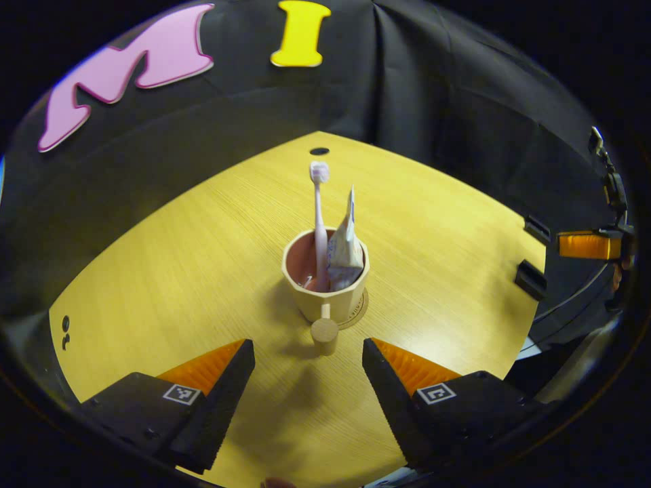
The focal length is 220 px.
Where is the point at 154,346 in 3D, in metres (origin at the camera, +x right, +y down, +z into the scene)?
(-0.232, 0.160, 0.197)

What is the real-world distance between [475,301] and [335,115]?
2.251 feet

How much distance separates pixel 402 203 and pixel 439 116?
0.610 metres

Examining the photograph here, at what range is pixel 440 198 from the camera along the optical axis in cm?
37.8

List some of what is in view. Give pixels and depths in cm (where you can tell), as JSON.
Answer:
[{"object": "table", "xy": [201, 271], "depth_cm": 28.0}, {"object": "toothbrush", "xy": [319, 217]}, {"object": "toothpaste", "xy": [345, 251]}, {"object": "coaster", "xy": [358, 313], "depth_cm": 23.9}]

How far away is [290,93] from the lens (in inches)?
16.79

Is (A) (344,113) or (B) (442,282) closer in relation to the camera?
(B) (442,282)

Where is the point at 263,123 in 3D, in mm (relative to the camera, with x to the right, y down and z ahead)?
(-147, -342, 447)

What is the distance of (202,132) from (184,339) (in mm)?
440

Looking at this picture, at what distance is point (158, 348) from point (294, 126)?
0.647 m

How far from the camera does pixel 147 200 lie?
35.0cm

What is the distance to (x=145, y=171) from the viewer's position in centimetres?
30.3

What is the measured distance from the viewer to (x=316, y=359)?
0.203 m

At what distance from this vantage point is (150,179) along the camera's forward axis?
1.064 feet

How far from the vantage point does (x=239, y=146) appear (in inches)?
17.71

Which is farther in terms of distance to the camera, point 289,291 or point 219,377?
point 289,291

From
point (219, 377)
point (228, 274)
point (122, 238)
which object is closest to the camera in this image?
point (219, 377)

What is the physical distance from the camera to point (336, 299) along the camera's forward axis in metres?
0.169
